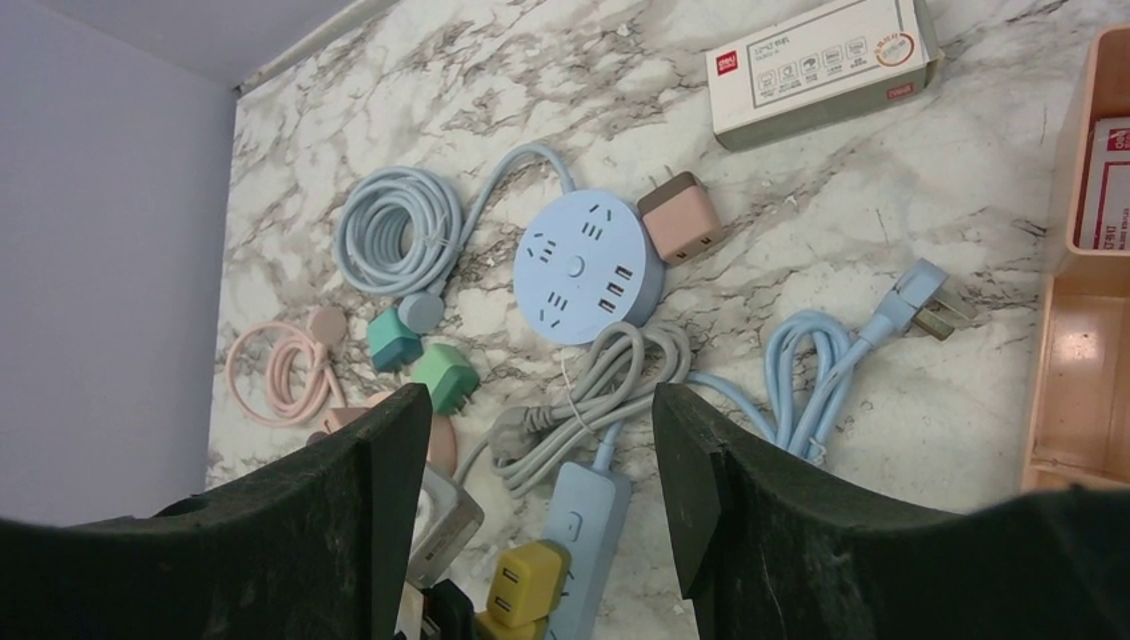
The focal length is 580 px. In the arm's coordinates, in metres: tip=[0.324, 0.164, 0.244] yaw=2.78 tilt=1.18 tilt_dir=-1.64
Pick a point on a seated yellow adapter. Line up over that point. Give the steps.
Seated yellow adapter: pixel (531, 570)
Going straight down, the gripper lands at: (780, 422)
Gap right in the picture: about -0.130 m
Gap up in the picture: about -0.082 m
Picture right, in the arm's axes = (cos(yaw), sin(yaw)) = (cos(2.78), sin(2.78)) = (-0.935, 0.354)
Picture up, in the arm's axes = (-sin(yaw), cos(yaw)) = (-0.354, -0.935)
Move = gap right * picture right + gap up * picture up = -0.130 * (-0.935, 0.354) + (-0.082) * (-0.354, -0.935) = (0.151, 0.031) m
Goal = tip + move = (0.324, 0.164) + (0.151, 0.031) = (0.475, 0.195) m
Distance to move = sqrt(0.151^2 + 0.031^2) = 0.154 m
Lined up already (within 0.02 m)? 0.154 >= 0.02, so no
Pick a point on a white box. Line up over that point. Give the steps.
White box: pixel (845, 59)
Going straight down, the gripper lands at: (780, 422)
Gap right in the picture: about 0.061 m
Gap up in the picture: about 0.188 m
Picture right, in the arm's axes = (cos(yaw), sin(yaw)) = (cos(2.78), sin(2.78)) = (-0.935, 0.354)
Picture up, in the arm's axes = (-sin(yaw), cos(yaw)) = (-0.354, -0.935)
Move = gap right * picture right + gap up * picture up = 0.061 * (-0.935, 0.354) + 0.188 * (-0.354, -0.935) = (-0.124, -0.154) m
Goal = tip + move = (0.324, 0.164) + (-0.124, -0.154) = (0.200, 0.010) m
Distance to move = sqrt((-0.124)^2 + (-0.154)^2) = 0.198 m
Lined up already (within 0.02 m)? 0.198 >= 0.02, so no
